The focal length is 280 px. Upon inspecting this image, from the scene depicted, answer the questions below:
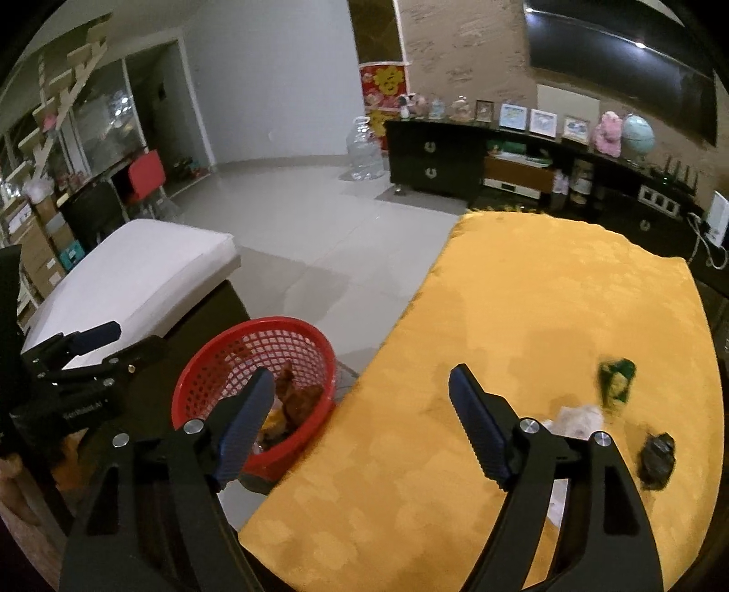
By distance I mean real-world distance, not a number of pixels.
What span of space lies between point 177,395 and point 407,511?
0.924 ft

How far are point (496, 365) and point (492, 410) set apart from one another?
218 millimetres

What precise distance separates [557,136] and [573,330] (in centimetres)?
112.4

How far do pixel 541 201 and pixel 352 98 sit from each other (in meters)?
1.441

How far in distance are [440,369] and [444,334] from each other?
0.048 meters

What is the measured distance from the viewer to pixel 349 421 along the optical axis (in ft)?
0.824

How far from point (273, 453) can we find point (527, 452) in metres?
0.211

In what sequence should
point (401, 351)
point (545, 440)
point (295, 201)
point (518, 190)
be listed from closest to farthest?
1. point (545, 440)
2. point (401, 351)
3. point (518, 190)
4. point (295, 201)

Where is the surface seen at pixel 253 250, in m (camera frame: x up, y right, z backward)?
(0.248, -0.546, -1.321)

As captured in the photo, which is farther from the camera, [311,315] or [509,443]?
[311,315]

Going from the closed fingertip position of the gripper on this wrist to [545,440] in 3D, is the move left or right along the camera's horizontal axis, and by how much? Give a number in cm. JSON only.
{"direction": "right", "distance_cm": 5.2}

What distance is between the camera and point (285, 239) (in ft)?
4.366

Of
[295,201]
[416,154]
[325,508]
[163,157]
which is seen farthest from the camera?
[163,157]

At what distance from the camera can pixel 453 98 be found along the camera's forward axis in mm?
1293

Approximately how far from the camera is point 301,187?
6.097 ft

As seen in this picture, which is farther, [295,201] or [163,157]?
[163,157]

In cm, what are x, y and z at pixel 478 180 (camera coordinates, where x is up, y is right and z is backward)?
(58.4, 56.2, -120.2)

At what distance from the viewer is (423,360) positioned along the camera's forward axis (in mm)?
290

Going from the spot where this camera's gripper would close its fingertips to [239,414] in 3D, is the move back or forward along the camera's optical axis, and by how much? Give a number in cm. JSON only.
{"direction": "back", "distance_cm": 5.0}

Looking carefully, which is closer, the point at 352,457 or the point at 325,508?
the point at 325,508

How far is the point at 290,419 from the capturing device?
33.3cm

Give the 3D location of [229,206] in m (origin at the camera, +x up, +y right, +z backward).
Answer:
(0.713, -1.013, -1.885)

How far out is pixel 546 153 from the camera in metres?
0.980

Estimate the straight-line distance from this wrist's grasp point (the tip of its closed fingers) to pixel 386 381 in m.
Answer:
0.158

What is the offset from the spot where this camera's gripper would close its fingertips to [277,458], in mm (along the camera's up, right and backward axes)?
(-100, -75, -77)

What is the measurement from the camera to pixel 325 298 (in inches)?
38.31

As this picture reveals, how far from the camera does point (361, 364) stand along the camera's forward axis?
2.482 feet
